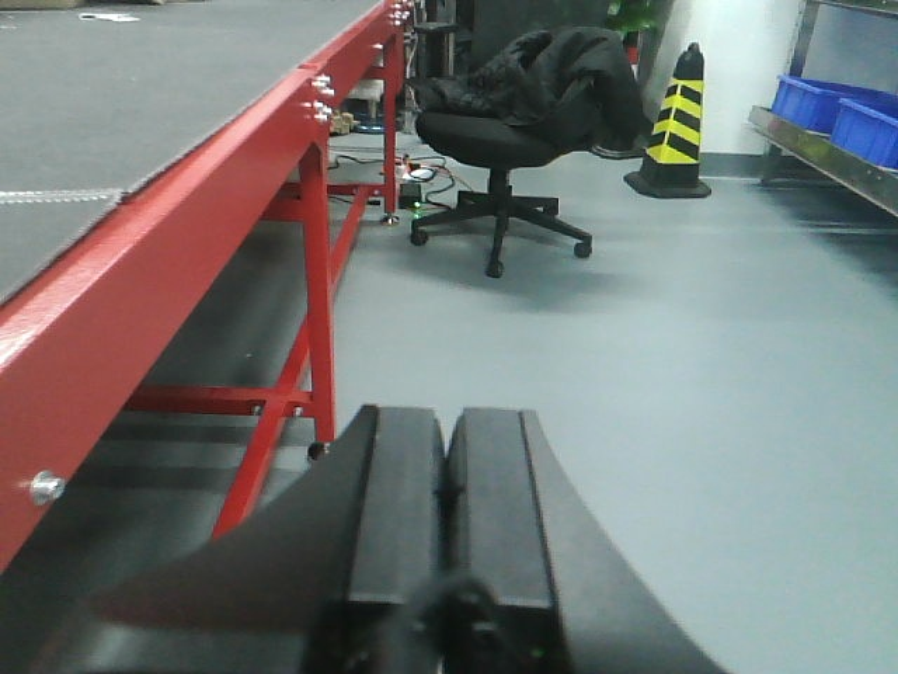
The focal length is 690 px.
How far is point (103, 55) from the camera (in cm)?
98.7
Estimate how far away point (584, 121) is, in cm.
202.0
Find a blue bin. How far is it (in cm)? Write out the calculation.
Pixel: (865, 132)
Edges: (864, 101), (864, 157)
Span in the image = 157 - 101 = 56 px
True span: about 18.7 cm
Distance = focal length * true span / span in the image = 690 * 18.7 / 56 = 230.4 cm
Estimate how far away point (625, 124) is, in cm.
208.8
